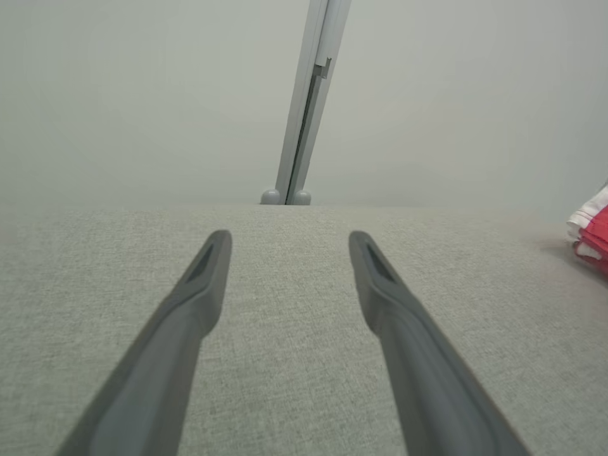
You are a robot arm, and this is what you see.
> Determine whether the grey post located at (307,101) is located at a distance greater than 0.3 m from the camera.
yep
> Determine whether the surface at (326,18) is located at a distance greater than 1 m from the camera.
nope
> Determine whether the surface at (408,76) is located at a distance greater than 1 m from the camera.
nope
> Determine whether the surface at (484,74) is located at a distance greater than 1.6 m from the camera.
nope
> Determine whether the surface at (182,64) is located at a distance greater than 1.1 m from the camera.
nope
